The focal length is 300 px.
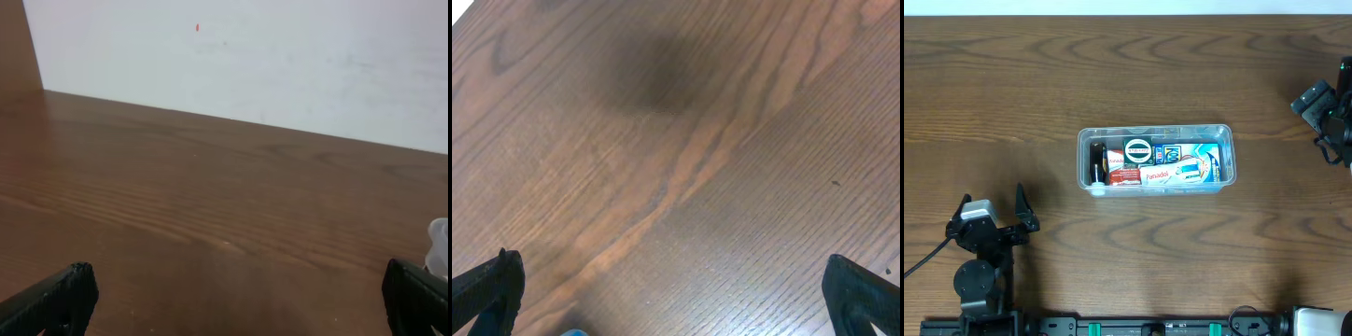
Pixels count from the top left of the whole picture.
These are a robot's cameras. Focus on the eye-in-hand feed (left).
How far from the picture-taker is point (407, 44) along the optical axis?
49.6 cm

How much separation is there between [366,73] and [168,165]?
1.259ft

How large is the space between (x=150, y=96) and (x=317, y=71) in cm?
34.4

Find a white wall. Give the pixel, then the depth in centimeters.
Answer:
(305, 56), 54.2 centimeters

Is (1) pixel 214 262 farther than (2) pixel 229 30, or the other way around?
(2) pixel 229 30

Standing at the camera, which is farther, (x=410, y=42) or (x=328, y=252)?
(x=410, y=42)

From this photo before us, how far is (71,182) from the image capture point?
0.407m

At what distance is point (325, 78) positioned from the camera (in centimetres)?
55.3

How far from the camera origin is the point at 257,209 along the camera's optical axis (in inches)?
15.23

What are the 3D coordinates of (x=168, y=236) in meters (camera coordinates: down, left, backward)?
(0.076, 0.061, -0.336)

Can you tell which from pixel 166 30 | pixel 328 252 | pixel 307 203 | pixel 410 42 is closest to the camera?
pixel 328 252

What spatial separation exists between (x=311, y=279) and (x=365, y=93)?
1.291 feet

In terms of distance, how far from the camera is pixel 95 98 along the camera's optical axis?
0.678 meters

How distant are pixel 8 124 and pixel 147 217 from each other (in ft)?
1.188

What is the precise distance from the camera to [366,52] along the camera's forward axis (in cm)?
51.6

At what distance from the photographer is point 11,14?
23.08 inches

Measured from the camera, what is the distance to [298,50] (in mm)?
541

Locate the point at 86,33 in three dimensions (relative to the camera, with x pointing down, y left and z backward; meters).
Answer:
(-0.270, 0.277, -0.614)
